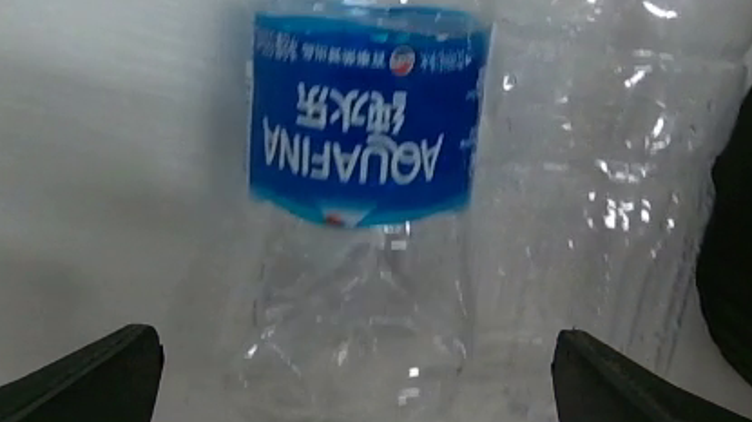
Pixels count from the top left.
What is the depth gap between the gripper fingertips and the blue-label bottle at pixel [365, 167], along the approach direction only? Along where the gripper points, the separation between its tips and the blue-label bottle at pixel [365, 167] is 1.1 inches.
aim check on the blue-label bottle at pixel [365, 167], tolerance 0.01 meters no
